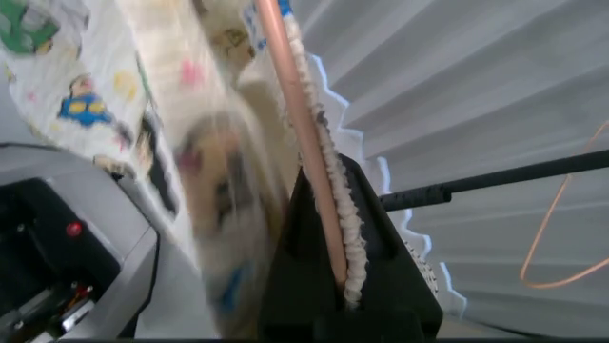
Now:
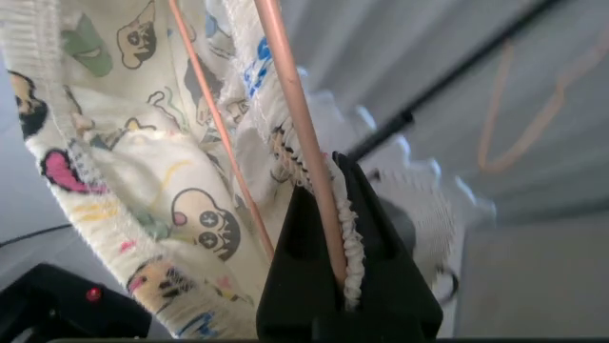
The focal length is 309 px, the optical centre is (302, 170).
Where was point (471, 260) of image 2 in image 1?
hidden
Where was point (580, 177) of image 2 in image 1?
[558, 309]
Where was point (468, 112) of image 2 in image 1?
[481, 205]
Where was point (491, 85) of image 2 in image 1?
[512, 190]
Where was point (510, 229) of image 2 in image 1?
[474, 329]
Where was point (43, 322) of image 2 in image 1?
[10, 232]
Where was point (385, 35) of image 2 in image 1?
[436, 105]
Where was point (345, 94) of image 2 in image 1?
[376, 139]
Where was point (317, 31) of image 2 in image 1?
[375, 74]
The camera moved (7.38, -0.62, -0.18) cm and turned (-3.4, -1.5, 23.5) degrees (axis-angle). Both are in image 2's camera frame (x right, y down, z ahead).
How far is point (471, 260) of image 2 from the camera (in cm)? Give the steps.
Match in image 1: hidden, so can't triangulate
Depth ~ 138.4 cm
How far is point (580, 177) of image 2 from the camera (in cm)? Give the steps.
Match in image 1: (558, 309)
Lens distortion: too large to triangulate
Depth ~ 116.9 cm
